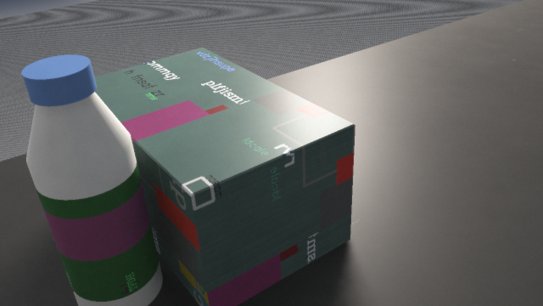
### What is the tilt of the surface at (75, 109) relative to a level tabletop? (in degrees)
68°

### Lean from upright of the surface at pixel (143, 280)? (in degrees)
0°

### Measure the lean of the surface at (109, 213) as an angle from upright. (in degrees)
0°

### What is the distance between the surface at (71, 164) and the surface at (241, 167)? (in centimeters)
8.0 cm

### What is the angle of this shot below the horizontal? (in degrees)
31°

